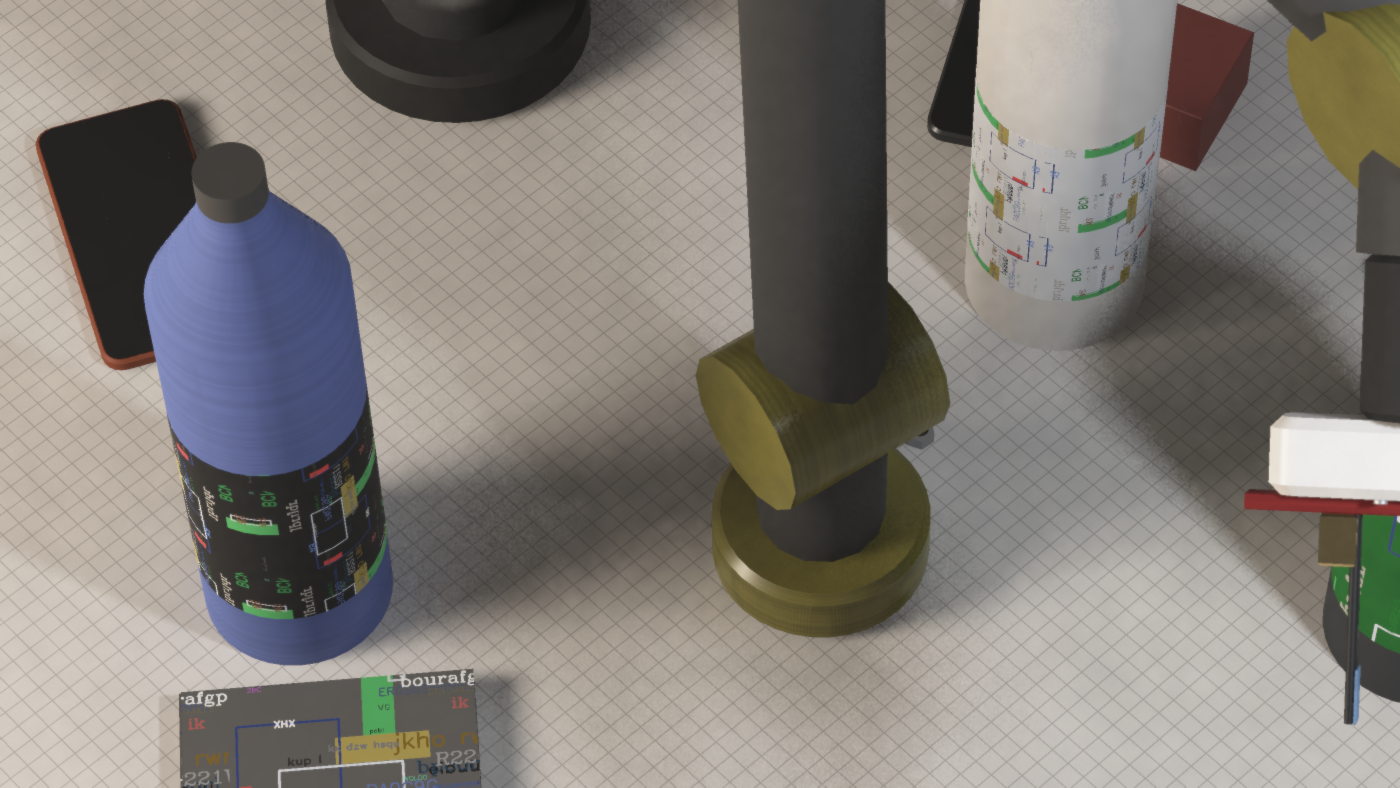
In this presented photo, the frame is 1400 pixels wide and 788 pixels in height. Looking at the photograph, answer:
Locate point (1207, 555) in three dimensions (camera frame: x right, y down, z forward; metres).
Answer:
(0.237, 0.075, 1.993)

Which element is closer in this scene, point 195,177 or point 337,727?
point 195,177

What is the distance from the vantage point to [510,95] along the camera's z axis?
84.18 inches

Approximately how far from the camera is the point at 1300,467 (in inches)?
59.85

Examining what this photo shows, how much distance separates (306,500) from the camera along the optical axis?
1.861 metres

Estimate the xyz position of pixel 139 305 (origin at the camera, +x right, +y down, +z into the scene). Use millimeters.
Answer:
(-273, -43, 2077)

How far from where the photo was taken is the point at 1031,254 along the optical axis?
6.579 feet

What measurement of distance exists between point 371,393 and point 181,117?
19.5 centimetres

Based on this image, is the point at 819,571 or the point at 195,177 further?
the point at 819,571

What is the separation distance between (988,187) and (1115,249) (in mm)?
69

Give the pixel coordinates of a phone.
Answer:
[119,212]

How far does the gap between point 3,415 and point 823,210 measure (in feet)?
1.629

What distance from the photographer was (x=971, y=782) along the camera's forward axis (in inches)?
75.76

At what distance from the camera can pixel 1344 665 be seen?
1.952 metres

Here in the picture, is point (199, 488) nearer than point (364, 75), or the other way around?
point (199, 488)

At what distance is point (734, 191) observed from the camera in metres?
2.123

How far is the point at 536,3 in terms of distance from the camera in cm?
215.0

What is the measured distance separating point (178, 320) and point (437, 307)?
0.320 m
